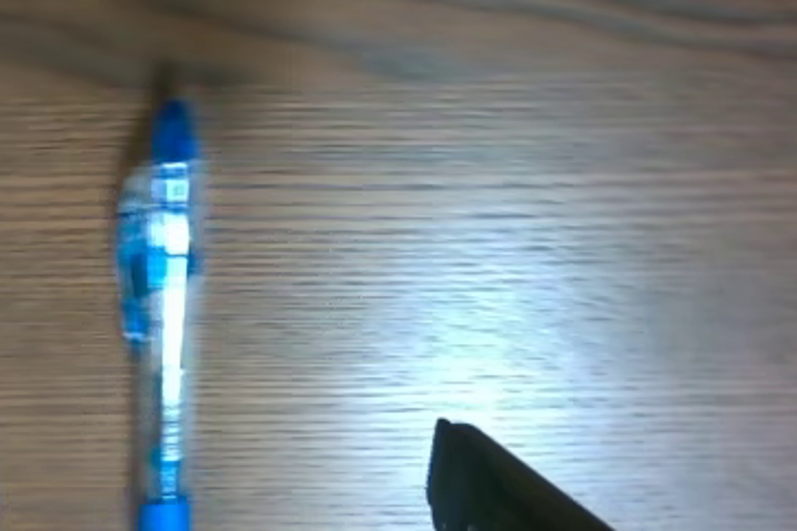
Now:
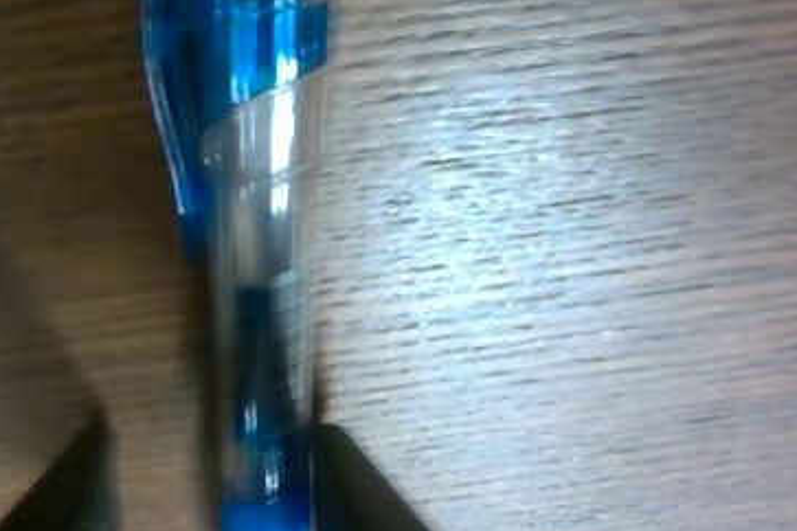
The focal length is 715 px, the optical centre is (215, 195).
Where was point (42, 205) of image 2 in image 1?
[60, 323]
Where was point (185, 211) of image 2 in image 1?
[129, 335]
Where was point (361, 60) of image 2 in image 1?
[220, 271]
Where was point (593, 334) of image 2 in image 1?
[358, 431]
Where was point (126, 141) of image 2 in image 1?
[104, 297]
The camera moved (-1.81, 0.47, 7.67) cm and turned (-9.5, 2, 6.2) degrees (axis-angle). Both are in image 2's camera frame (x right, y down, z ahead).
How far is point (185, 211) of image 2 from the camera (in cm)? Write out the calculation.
Match in image 1: (129, 335)
Lens distortion: small
Without the rotation = (129, 335) rotated by (9.5, -2, -6.2) degrees = (115, 225)
Disparity in x = 115 - 185 = -70 px
Pixels from centre = 115 - 215 = -100 px
Depth = (focal length · move right - pixels from centre · move ahead) / disparity = (715 · (-1.81) - (-100) · 7.67) / (-70) = (-1294.15 - (-767)) / (-70) = -527.15 / (-70) = 7.5 cm
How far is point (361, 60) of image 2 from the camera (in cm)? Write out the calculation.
Match in image 1: (220, 271)
Lens distortion: small
Without the rotation = (220, 271) rotated by (9.5, -2, -6.2) degrees = (197, 153)
Disparity in x = 197 - 361 = -164 px
Pixels from centre = 197 - 215 = -18 px
Depth = (focal length · move right - pixels from centre · move ahead) / disparity = (715 · (-1.81) - (-18) · 7.67) / (-164) = (-1294.15 - (-138.06)) / (-164) = -1156.09 / (-164) = 7.0 cm
